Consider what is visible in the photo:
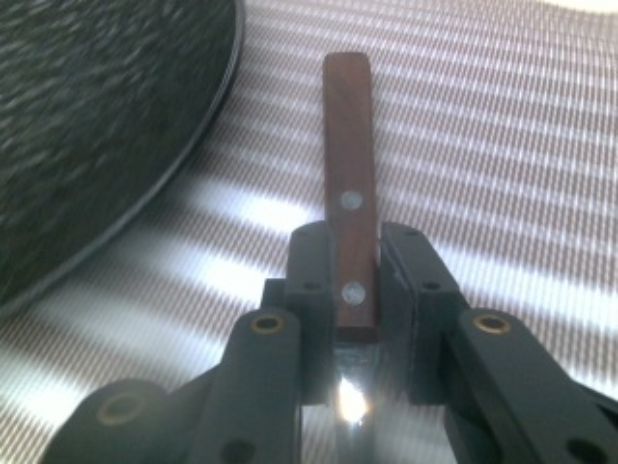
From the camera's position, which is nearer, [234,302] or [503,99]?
[234,302]

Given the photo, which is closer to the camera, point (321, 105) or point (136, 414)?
point (136, 414)

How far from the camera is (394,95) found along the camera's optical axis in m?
0.145

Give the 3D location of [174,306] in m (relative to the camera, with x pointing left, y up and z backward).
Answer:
(0.036, -0.020, -0.115)

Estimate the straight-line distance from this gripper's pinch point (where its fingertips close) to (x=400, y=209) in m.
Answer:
0.023

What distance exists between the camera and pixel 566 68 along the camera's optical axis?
14.4 centimetres

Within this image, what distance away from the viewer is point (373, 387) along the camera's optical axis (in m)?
0.083

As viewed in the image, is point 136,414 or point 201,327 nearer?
point 136,414

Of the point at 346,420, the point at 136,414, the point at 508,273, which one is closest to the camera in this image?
the point at 136,414

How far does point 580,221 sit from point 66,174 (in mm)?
148

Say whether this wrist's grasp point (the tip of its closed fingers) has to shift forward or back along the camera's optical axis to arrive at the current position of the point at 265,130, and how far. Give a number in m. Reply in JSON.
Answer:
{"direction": "forward", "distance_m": 0.030}

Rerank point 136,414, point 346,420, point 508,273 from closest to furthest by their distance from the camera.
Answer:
1. point 136,414
2. point 346,420
3. point 508,273

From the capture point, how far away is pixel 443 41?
0.157 metres

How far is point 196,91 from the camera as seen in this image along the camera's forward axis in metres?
0.124

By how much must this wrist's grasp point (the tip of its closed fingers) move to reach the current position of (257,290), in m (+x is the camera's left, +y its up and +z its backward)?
(0.025, -0.010, -0.003)

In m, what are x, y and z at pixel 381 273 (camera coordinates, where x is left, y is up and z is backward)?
(-0.015, -0.009, -0.087)

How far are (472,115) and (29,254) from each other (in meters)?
0.136

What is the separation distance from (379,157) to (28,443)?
0.396 feet

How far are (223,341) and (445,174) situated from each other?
0.080 metres

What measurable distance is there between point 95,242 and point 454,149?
0.345 feet

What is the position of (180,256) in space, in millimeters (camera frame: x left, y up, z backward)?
(37, -7, -122)

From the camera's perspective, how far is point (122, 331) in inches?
4.45

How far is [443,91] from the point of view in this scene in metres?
0.144

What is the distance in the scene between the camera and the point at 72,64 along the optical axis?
5.93 inches

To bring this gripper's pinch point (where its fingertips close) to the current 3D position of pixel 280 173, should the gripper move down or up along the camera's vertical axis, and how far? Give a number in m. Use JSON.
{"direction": "up", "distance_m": 0.025}

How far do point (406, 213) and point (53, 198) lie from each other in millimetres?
101

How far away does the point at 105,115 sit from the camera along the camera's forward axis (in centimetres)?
13.4
